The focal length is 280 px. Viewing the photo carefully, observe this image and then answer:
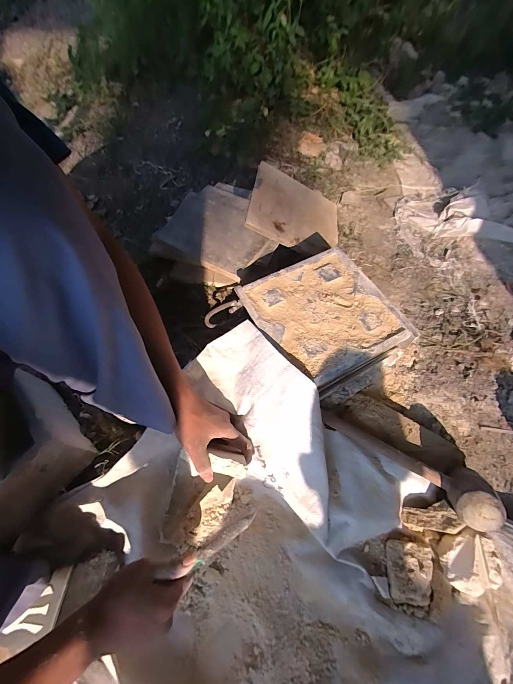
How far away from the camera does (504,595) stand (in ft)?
1.327

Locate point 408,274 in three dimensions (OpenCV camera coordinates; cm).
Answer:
(38.0, -17.0, 70.2)

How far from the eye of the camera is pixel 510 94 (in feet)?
3.940

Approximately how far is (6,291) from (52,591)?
1.373 feet

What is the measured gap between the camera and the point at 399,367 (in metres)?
0.572

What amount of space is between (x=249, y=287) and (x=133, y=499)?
1.316ft

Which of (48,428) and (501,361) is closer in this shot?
(48,428)

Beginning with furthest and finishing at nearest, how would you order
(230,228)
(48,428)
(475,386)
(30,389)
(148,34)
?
(148,34), (230,228), (475,386), (30,389), (48,428)

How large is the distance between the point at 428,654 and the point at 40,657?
466 mm

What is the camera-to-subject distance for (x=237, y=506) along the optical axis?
0.466 m

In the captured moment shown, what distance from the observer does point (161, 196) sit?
846 millimetres

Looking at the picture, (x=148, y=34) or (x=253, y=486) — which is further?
(x=148, y=34)

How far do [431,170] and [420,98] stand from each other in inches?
17.70

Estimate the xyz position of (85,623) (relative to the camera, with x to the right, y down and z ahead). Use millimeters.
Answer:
(-183, 301, 300)

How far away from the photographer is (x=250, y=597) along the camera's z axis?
1.304ft

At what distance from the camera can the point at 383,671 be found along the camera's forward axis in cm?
36.7

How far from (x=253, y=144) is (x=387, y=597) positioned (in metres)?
1.168

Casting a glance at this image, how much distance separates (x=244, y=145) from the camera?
3.097 ft

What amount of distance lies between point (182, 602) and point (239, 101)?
4.480ft

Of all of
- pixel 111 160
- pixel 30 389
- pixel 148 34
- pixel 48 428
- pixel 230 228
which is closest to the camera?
pixel 48 428

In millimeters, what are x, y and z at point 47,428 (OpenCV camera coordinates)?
(-300, 124, 403)

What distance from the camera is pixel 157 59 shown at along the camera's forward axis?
1.072m

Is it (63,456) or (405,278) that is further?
(405,278)
